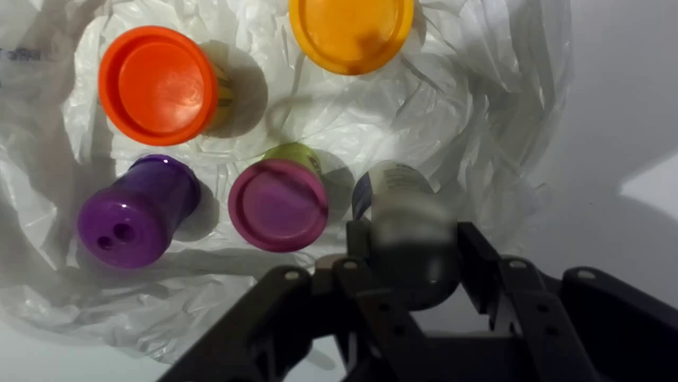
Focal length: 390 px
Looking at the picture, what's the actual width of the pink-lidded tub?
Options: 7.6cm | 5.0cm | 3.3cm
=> 5.0cm
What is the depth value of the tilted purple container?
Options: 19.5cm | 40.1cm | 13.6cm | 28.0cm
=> 19.5cm
